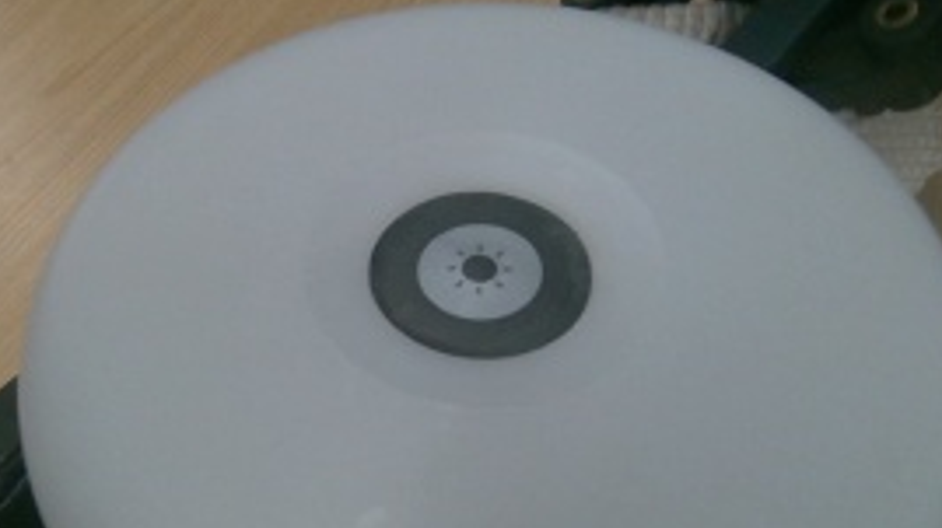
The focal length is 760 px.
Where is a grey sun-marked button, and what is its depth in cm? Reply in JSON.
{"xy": [478, 260], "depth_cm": 6.8}
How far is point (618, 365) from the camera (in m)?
0.062
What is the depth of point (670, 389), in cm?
6.1
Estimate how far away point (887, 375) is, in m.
0.062
